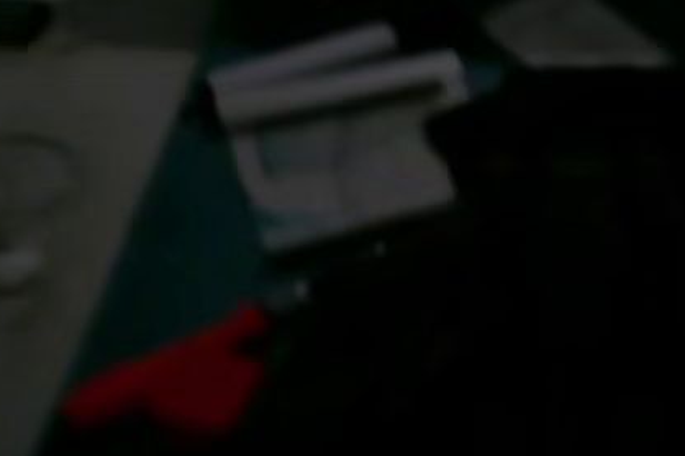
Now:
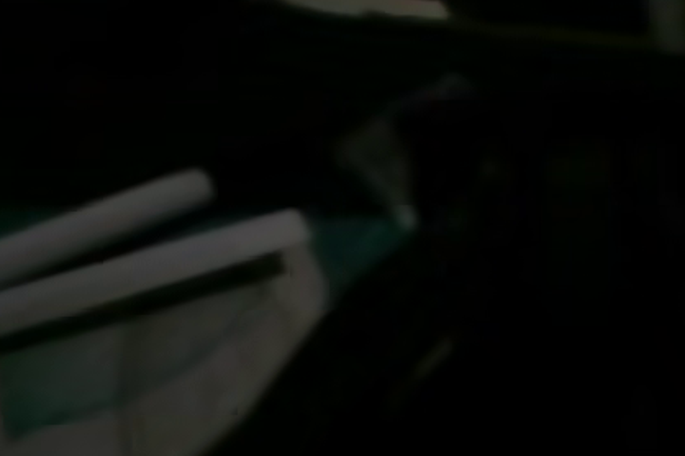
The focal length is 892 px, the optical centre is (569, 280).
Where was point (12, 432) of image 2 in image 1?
[268, 175]
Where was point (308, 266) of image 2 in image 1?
[459, 87]
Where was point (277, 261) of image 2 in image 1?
[439, 84]
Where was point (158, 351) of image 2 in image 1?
[361, 131]
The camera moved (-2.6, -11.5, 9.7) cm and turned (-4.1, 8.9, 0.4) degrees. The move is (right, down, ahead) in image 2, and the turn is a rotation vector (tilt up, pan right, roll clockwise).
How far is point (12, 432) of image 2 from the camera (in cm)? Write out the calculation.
Match in image 1: (268, 175)
Lens distortion: small
Corrected for the turn = (268, 175) rotated by (4.1, -8.9, -0.4) degrees = (98, 103)
Disparity in y = 103 - 432 = -329 px
Pixels from centre = 103 - 280 = -177 px
Depth = (focal length * move down - pixels from centre * move ahead) / disparity = (892 * (-11.5) - (-177) * 9.7) / (-329) = (-10258 - (-1716.9)) / (-329) = -8541.1 / (-329) = 26.0 cm
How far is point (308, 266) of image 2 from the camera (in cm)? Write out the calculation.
Match in image 1: (459, 87)
Lens distortion: small
Corrected for the turn = (459, 87) rotated by (4.1, -8.9, -0.4) degrees = (309, 13)
Disparity in y = 13 - 266 = -253 px
Pixels from centre = 13 - 280 = -267 px
Depth = (focal length * move down - pixels from centre * move ahead) / disparity = (892 * (-11.5) - (-267) * 9.7) / (-253) = (-10258 - (-2589.9)) / (-253) = -7668.1 / (-253) = 30.3 cm
